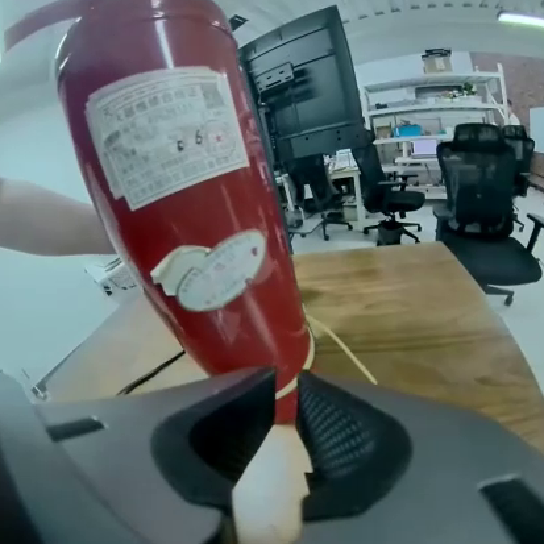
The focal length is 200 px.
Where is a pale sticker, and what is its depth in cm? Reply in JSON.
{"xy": [202, 278], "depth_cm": 10.4}
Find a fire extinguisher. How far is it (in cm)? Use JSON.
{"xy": [158, 109], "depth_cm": 6.5}
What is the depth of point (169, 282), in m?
0.10
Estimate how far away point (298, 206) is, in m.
2.35
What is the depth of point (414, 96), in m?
2.13
